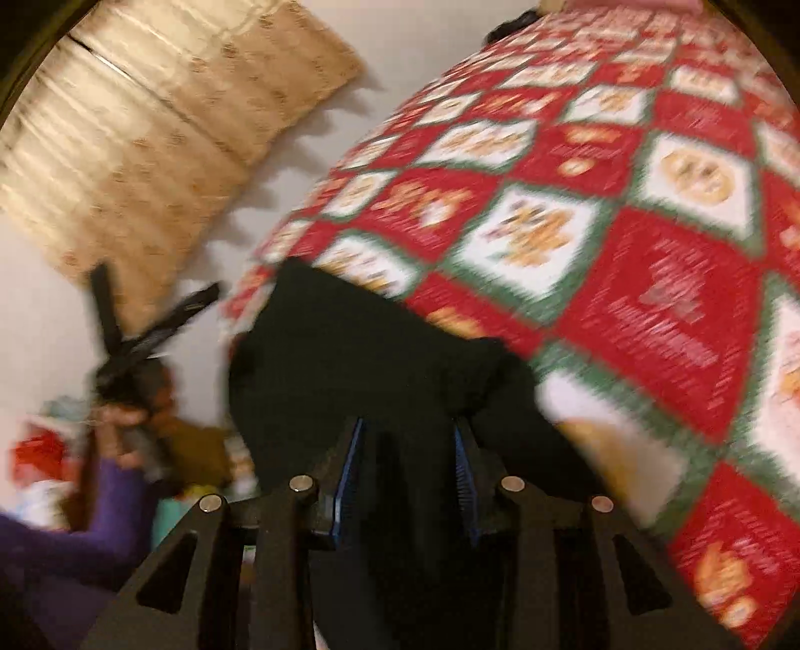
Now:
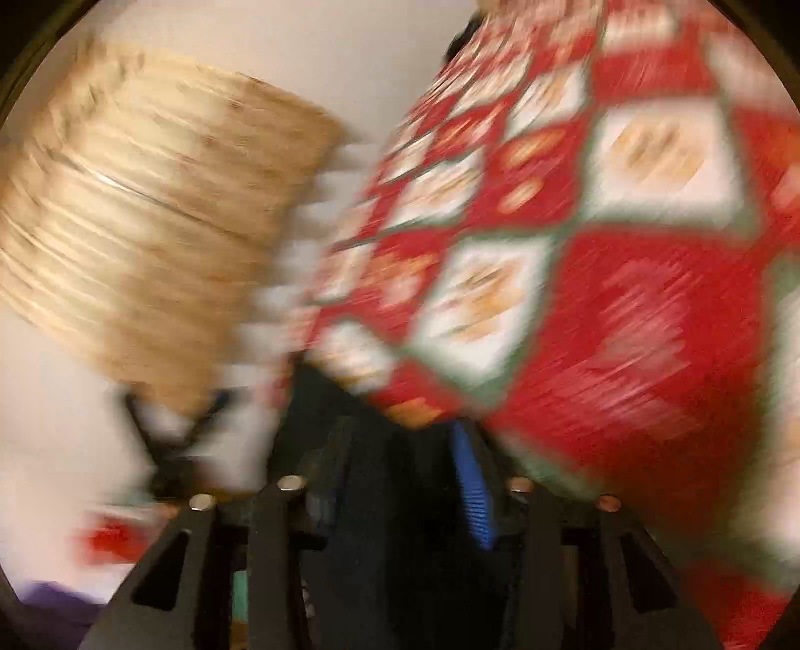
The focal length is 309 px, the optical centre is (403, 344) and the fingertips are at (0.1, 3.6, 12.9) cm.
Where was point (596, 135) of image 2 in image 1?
[650, 146]
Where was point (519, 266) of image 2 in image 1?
[571, 217]
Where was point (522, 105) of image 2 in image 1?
[582, 100]
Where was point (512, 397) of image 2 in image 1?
[559, 314]
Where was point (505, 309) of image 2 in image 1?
[553, 246]
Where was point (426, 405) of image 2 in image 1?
[460, 315]
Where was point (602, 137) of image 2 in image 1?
[655, 149]
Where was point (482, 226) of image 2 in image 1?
[532, 180]
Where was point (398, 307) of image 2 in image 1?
[426, 230]
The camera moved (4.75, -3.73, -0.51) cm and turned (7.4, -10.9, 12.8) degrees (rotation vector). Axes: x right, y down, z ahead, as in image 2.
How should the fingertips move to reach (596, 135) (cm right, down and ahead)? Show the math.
In image 1: (650, 146)
Lens distortion: too large to triangulate
Estimated depth ≈ 11.6 cm
Right of the camera ≈ 10.7 cm
Down from the camera ≈ -11.6 cm
Offset = (right, down, depth) - fingertips = (10.7, -11.6, 11.6) - (0.1, 3.6, 12.9) = (10.6, -15.2, -1.3) cm
Would the fingertips close on that exact spot? no
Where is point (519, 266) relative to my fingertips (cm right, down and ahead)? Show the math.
In image 1: (571, 217)
Lens distortion: too large to triangulate
Estimated depth ≈ 14.1 cm
Right of the camera ≈ 5.7 cm
Down from the camera ≈ -3.9 cm
Offset = (right, down, depth) - fingertips = (5.7, -3.9, 14.1) - (0.1, 3.6, 12.9) = (5.6, -7.5, 1.2) cm
Would the fingertips close on that exact spot? no
